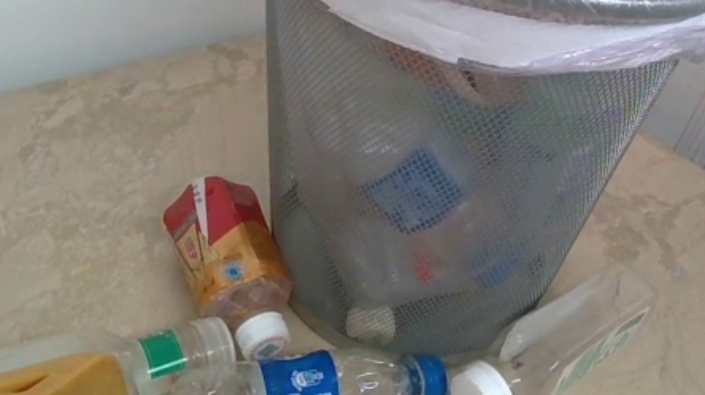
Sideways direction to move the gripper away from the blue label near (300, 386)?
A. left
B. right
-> B. right
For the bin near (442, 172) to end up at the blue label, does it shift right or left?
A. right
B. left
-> B. left
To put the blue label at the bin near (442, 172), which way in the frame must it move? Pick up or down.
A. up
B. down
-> A. up
